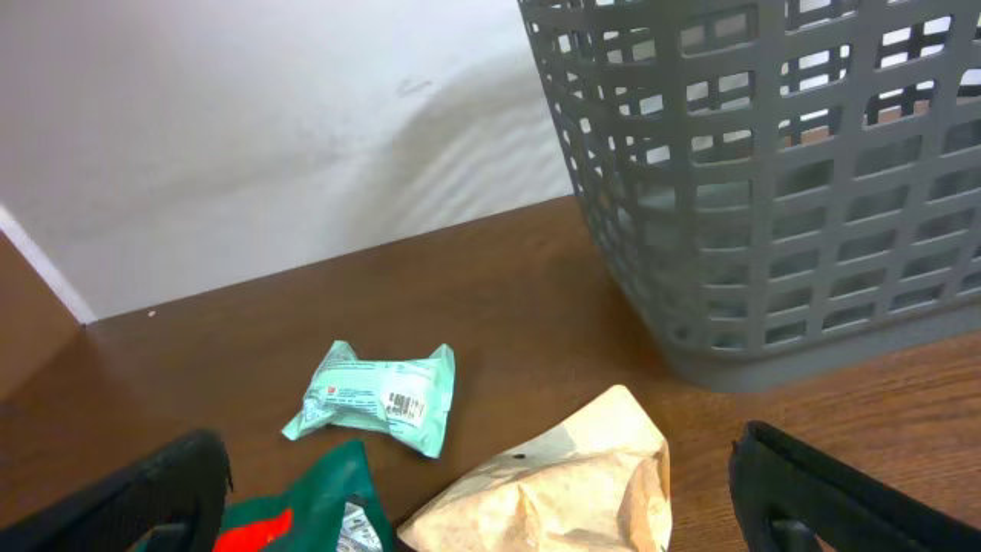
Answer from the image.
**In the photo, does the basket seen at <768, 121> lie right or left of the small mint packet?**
right

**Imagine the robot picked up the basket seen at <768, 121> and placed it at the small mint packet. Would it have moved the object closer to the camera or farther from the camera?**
farther

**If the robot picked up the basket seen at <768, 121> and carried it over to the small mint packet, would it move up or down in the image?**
down

